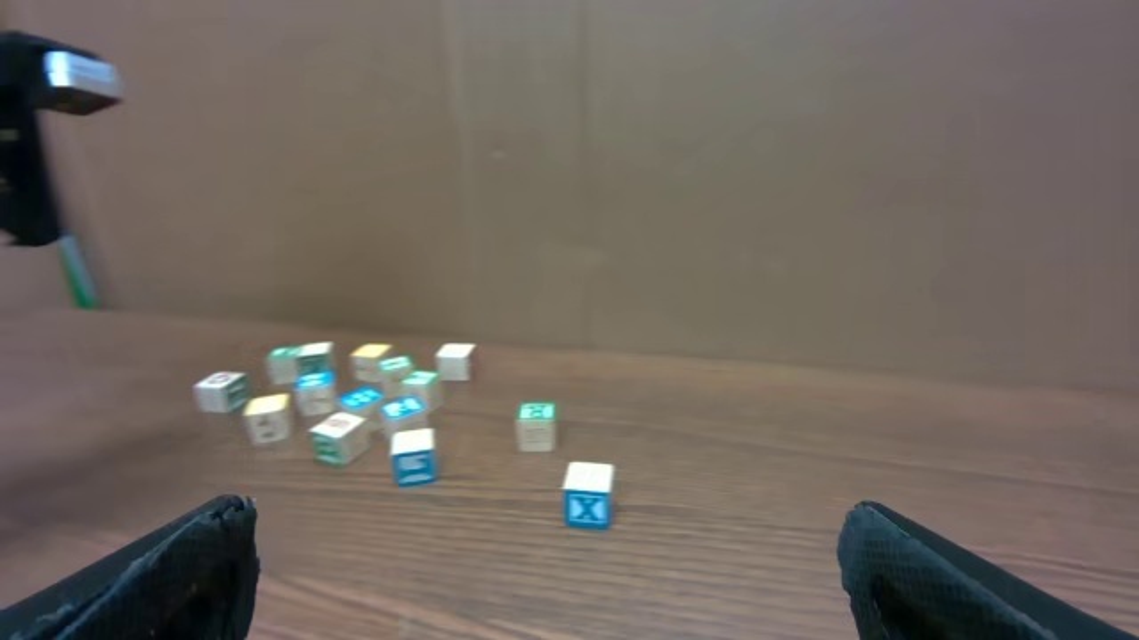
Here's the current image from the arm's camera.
Would shoving the white cube seen at (223, 390) rightward bring it closer to the middle of the picture? Yes
If a detector's box slid from the soccer-ball block seen at (588, 489) onto the plain block seen at (413, 443) by mistake, did it slide left or right? Left
If a plate must go to the right of both the soccer-ball block seen at (588, 489) and the white cube seen at (223, 390) in the image, which one must it go beside, the soccer-ball block seen at (588, 489) or the white cube seen at (223, 390)? The soccer-ball block
